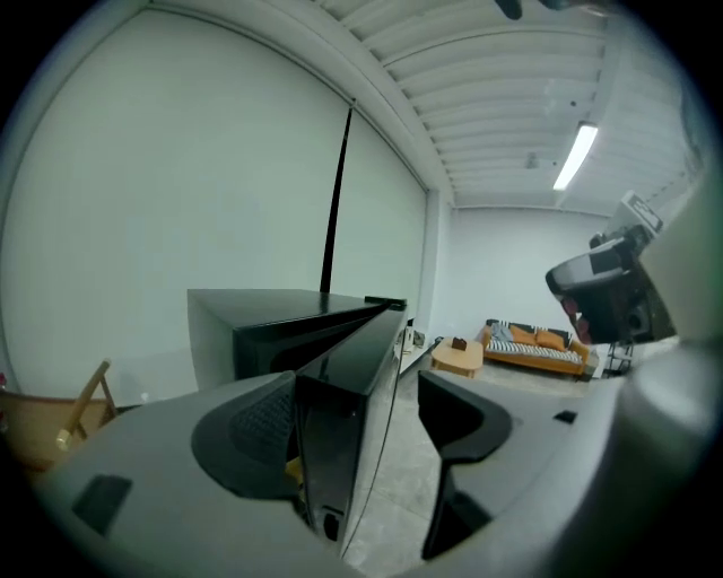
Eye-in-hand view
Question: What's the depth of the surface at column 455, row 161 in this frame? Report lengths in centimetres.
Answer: 193.2

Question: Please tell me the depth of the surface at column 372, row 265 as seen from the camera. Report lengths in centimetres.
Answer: 147.3

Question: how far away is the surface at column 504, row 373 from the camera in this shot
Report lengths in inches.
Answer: 75.5

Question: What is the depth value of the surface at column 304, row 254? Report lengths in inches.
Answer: 38.0

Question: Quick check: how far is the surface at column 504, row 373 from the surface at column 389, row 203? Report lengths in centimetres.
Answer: 279.8

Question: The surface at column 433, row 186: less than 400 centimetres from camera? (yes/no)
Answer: yes

